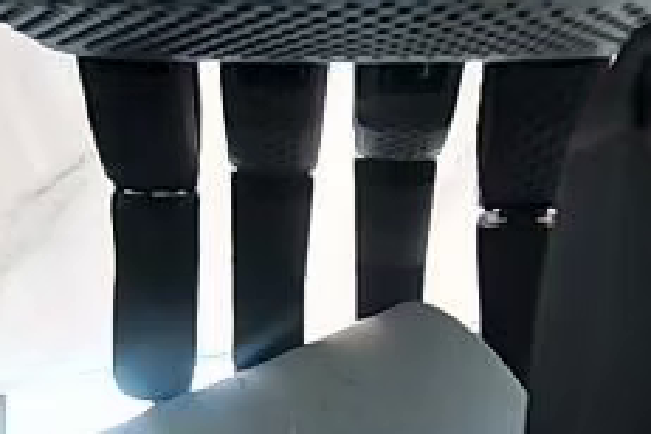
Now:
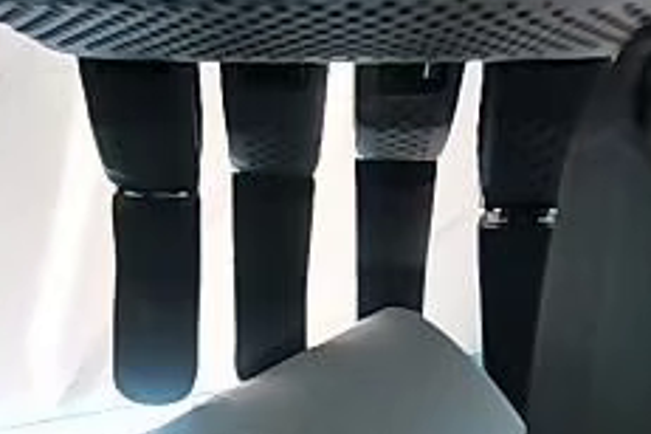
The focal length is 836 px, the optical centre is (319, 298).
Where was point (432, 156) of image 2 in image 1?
on the gripper
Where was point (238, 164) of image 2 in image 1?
on the gripper
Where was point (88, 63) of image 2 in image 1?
on the gripper
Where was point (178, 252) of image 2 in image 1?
on the gripper
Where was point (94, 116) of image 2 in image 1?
on the gripper
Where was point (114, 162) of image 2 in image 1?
on the gripper
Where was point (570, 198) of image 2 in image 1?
on the gripper
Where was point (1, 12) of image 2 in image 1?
on the gripper
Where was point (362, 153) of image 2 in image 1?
on the gripper
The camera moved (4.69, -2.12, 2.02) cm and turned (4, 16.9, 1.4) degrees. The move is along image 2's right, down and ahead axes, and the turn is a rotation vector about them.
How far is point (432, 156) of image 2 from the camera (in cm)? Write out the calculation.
In image 1: it moves with the camera, so can't triangulate
Depth ≈ 14.3 cm
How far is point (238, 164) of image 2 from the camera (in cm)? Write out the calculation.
In image 1: it moves with the camera, so can't triangulate
Depth ≈ 14.0 cm
